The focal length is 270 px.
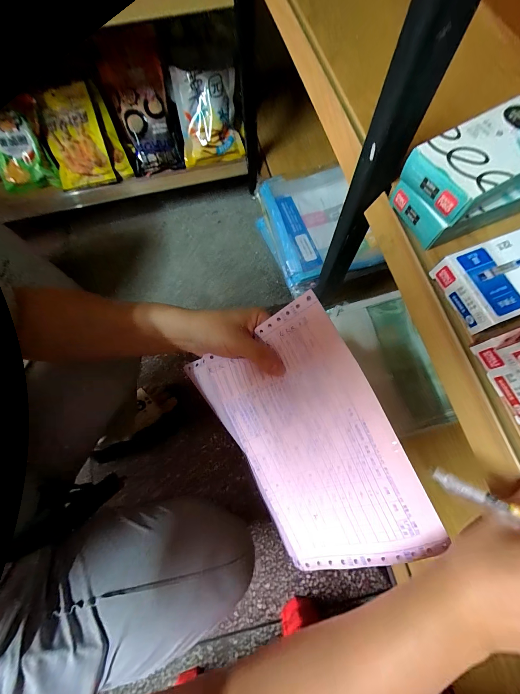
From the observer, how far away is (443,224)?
23.7 cm

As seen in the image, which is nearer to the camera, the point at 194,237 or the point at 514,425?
the point at 514,425

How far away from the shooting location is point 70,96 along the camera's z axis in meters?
0.664

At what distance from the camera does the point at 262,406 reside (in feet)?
0.875

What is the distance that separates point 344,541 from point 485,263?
0.274 m

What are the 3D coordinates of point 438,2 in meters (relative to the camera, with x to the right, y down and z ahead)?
(0.110, -0.212, 0.169)

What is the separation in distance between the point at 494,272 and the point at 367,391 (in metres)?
0.145

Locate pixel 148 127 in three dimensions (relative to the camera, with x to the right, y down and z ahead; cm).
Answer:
(-29.8, -58.8, 73.4)

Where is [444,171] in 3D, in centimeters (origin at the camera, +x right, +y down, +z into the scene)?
(14.9, -14.2, 22.2)

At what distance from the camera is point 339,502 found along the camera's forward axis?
9.93 inches

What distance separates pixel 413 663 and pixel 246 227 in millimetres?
907

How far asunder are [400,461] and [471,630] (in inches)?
3.94

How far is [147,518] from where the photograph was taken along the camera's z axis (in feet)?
1.301

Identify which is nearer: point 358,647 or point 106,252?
point 358,647

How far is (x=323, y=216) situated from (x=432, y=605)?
605mm

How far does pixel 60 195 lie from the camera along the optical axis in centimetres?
78.7

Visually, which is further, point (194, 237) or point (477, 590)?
point (194, 237)

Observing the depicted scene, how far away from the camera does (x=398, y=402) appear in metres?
0.526

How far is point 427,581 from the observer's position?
0.622ft

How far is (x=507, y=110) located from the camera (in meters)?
0.237

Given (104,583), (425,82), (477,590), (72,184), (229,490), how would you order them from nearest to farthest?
(477,590) → (425,82) → (104,583) → (229,490) → (72,184)

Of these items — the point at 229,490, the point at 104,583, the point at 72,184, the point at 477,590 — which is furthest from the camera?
the point at 72,184

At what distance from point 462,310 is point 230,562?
0.408m
